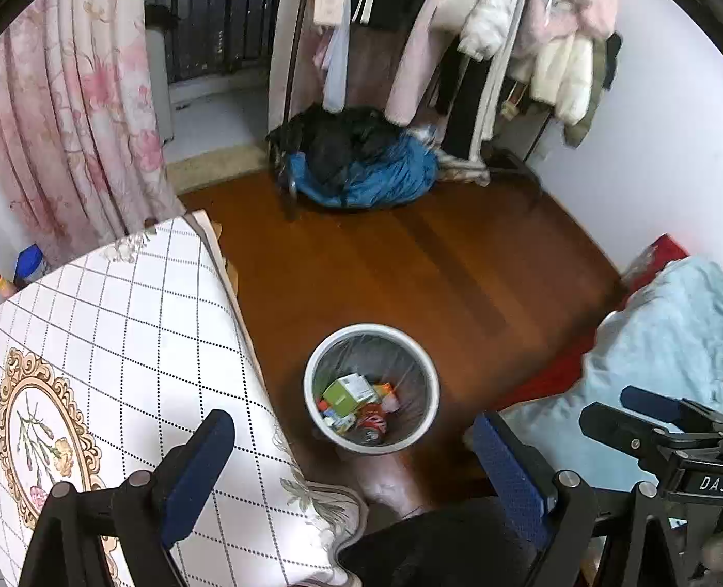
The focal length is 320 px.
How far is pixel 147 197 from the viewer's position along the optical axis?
0.880 m

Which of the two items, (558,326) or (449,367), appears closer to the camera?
(449,367)

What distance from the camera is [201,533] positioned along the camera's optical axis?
233 mm

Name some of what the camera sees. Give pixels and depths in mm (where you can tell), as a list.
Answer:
- wooden floor (453,262): 1157 mm
- bed (670,344)
- counter (117,334): 337 mm

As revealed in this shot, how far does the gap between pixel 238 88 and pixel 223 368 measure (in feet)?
8.080

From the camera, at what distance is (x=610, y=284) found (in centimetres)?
137.5

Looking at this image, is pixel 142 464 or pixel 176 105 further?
pixel 176 105

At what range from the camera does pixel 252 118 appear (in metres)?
1.623

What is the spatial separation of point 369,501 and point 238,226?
97.5cm

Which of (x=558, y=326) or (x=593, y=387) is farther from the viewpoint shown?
(x=558, y=326)

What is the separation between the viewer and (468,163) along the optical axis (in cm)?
150.6

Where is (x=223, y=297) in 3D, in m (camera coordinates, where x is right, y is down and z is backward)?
(-0.193, 0.003, -0.419)

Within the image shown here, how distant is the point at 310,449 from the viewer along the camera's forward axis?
70.0 cm

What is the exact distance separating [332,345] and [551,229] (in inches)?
58.81

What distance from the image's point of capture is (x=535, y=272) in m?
1.240

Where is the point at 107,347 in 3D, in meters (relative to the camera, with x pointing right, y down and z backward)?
(-0.343, 0.063, -0.323)

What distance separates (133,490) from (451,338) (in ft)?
3.188

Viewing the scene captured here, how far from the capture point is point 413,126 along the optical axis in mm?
1113
